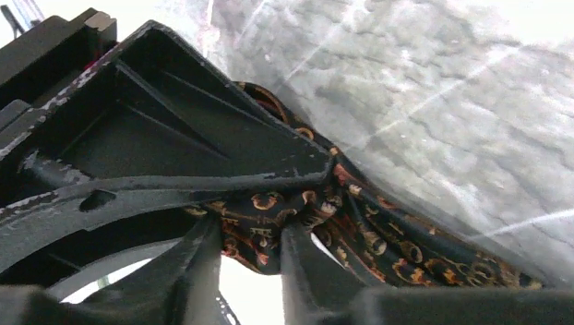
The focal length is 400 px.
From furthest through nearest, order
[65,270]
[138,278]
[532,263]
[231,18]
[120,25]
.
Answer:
[120,25] > [231,18] > [65,270] > [532,263] > [138,278]

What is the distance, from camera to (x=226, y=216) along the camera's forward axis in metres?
0.127

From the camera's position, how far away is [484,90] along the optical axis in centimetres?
10.0

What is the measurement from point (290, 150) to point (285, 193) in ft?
0.049

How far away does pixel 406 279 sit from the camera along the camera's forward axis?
125mm

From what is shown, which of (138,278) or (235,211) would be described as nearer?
(138,278)

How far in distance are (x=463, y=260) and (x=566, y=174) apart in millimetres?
35

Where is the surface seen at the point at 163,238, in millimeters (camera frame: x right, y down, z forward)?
(-44, 27, 142)

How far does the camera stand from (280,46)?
15.3 centimetres

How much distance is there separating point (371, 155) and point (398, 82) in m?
0.028

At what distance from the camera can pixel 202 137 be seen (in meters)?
0.127

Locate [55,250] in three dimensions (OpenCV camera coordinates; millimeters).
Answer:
(-76, 29, 126)

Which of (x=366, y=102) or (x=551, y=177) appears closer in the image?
(x=551, y=177)

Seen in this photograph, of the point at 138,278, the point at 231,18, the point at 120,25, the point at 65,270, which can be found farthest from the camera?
the point at 120,25

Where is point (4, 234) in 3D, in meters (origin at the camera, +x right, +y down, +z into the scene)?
(-0.066, 0.017, 0.090)

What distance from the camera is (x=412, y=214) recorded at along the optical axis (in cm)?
12.5

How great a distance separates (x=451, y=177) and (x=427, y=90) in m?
0.026

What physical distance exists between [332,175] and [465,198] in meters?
0.041

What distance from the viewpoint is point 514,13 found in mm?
89

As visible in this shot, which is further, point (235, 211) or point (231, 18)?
point (231, 18)

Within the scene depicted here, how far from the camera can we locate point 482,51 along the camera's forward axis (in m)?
0.097

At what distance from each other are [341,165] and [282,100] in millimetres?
41

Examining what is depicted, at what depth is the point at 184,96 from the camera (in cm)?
13.7
